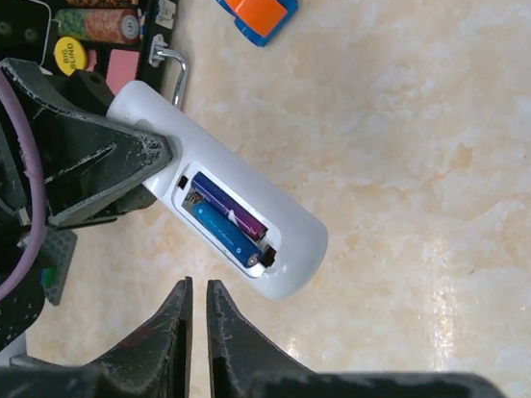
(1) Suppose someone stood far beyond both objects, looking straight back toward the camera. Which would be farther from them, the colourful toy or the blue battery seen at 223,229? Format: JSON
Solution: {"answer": "the blue battery"}
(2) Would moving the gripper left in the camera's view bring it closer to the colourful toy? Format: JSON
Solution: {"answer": "no"}
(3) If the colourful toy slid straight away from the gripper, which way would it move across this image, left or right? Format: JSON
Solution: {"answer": "right"}
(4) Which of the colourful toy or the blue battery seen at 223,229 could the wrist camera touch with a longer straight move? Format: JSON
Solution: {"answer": "the colourful toy"}
